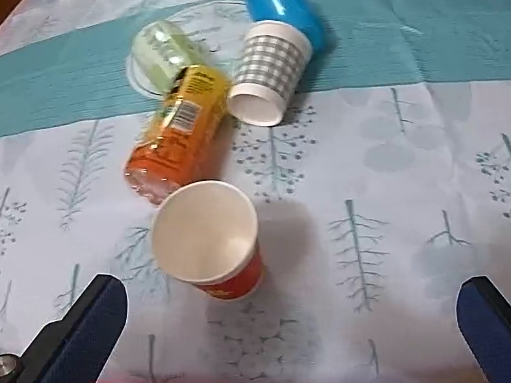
the on-screen vertical direction for getting the grey checked paper cup seen at (269, 72) to the orange juice bottle seen at (178, 131) is down
With the pale green bottle seen at (162, 49) as the reference, the grey checked paper cup seen at (269, 72) lies to the right in the picture.
For the blue cup seen at (285, 10) to get to the orange juice bottle seen at (178, 131), it must be dragged across the image to the left.
For the red paper cup seen at (210, 241) versus the blue cup seen at (285, 10) in the camera frame, the vertical direction is down.
The vertical direction in the picture that takes the red paper cup seen at (210, 241) to the pale green bottle seen at (162, 49) is up.
